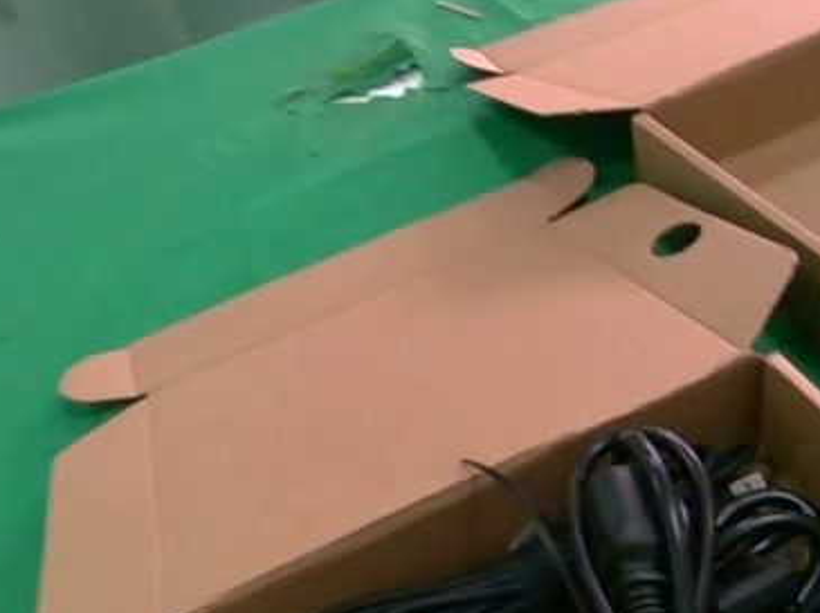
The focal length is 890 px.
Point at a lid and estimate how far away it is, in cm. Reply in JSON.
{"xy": [313, 407], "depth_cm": 38.6}
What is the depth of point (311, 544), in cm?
30.8
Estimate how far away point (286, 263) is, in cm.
51.5
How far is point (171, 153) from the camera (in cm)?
63.7
